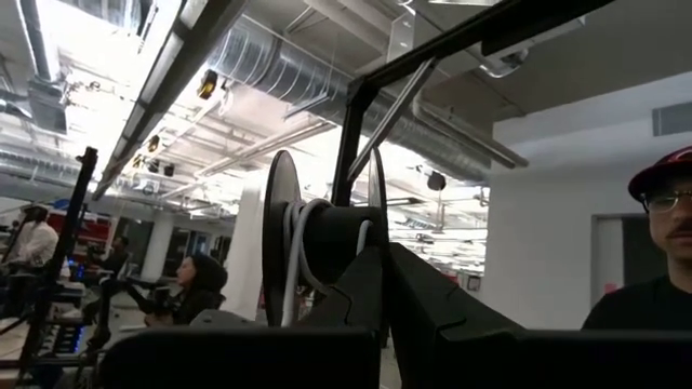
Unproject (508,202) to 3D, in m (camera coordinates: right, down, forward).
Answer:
(1.683, 0.054, 3.665)

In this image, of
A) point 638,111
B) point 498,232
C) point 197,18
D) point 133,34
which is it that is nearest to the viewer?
point 197,18

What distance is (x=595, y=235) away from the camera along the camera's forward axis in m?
3.096

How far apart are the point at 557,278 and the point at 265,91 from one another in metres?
3.084

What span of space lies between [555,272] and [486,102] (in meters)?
1.778

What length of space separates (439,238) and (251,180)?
3031mm

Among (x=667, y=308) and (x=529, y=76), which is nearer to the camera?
(x=667, y=308)

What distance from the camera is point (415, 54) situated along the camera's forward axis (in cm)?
66.9

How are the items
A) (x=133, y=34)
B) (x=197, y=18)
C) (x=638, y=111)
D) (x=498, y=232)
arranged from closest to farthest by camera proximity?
(x=197, y=18)
(x=133, y=34)
(x=638, y=111)
(x=498, y=232)

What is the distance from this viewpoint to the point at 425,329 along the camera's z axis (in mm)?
65

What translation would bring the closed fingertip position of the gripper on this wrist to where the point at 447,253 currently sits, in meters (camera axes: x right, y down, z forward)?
(1.347, 0.750, 4.702)

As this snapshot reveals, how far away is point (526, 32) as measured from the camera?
20.66 inches

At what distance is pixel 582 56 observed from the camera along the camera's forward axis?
2.754 m

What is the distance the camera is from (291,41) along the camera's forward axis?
2.823 meters

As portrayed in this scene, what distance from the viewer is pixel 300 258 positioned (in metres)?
0.122

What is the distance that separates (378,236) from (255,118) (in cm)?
453.7

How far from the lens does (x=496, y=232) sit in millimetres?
3699

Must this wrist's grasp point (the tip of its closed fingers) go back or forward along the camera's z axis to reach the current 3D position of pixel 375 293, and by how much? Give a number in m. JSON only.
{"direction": "back", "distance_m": 0.039}

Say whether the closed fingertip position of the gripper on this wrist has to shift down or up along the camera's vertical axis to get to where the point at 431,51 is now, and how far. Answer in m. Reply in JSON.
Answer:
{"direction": "up", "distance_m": 0.289}

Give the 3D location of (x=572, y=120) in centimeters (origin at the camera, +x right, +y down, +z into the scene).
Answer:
(215.0, -73.8, 333.1)

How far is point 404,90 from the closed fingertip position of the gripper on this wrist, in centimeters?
64.2

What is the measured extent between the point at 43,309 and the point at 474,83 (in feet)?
11.699

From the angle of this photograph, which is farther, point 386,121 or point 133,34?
point 133,34

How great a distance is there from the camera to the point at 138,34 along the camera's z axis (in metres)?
2.344

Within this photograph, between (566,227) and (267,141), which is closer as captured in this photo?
(566,227)

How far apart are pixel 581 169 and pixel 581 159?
0.305 ft

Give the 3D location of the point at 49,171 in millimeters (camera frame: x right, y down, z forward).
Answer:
(-4359, -381, 5053)
